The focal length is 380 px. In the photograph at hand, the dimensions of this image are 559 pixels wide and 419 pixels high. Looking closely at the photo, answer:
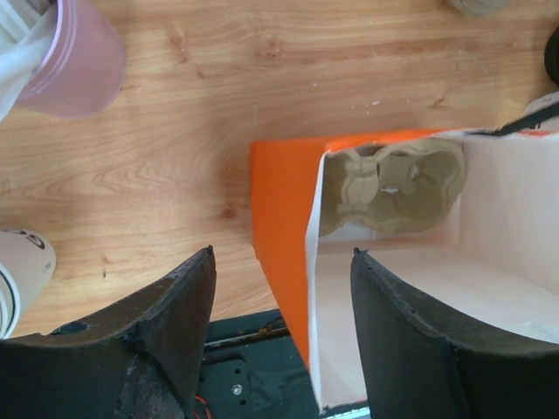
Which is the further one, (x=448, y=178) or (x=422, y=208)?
(x=422, y=208)

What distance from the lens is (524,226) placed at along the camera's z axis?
0.303 metres

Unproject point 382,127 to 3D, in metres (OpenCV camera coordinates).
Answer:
(0.113, -0.090, 0.414)

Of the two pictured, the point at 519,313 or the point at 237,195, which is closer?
the point at 519,313

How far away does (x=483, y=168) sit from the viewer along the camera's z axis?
0.348 meters

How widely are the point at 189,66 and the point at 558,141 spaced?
0.318 meters

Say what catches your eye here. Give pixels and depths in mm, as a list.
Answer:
- pulp carrier [393, 183]: 413 mm

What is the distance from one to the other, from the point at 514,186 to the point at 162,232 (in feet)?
1.076

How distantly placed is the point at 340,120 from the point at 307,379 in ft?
0.982

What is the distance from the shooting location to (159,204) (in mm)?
383

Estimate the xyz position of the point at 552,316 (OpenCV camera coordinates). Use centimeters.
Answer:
(18.4, 7.2, 24.7)

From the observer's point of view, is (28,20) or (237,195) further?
(237,195)

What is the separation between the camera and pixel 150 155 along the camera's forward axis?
374 millimetres

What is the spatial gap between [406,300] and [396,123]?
35.7 cm

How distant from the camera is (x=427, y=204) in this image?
1.318 ft

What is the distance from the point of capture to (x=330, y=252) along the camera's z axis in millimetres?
410

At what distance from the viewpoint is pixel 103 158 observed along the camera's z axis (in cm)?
36.7

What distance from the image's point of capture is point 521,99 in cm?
44.0
